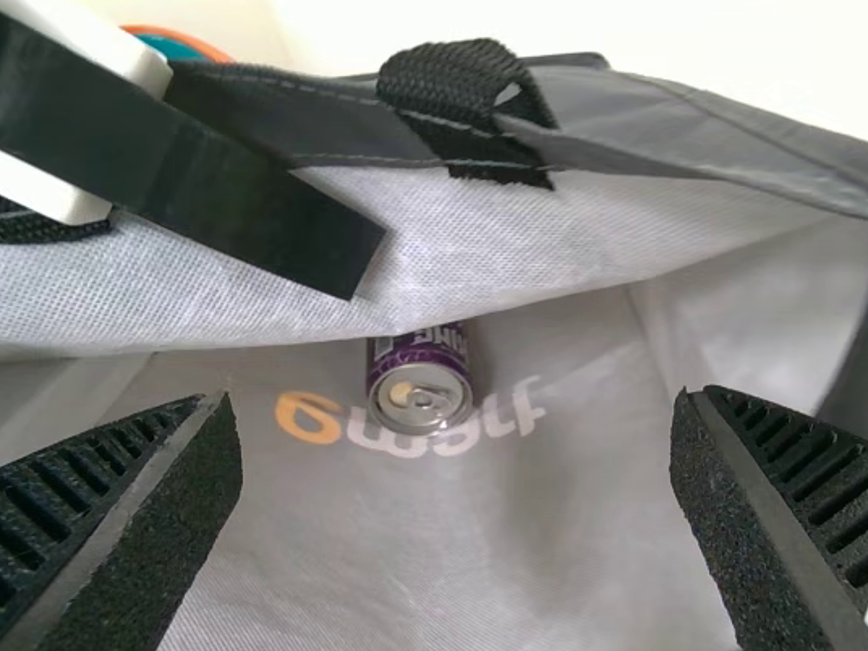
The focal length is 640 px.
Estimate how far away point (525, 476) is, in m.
0.311
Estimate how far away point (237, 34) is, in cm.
65.8
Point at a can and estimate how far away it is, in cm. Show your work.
Position in the image: (420, 379)
Endpoints: (368, 387), (470, 375)
Size in pixels = √((470 − 368)² + (387 − 375)²) = 103 px
Real size ≈ 5.3 cm
Depth = focal length × real size / size in pixels = 640 × 5.3 / 103 = 32.9 cm
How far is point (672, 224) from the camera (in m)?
0.156
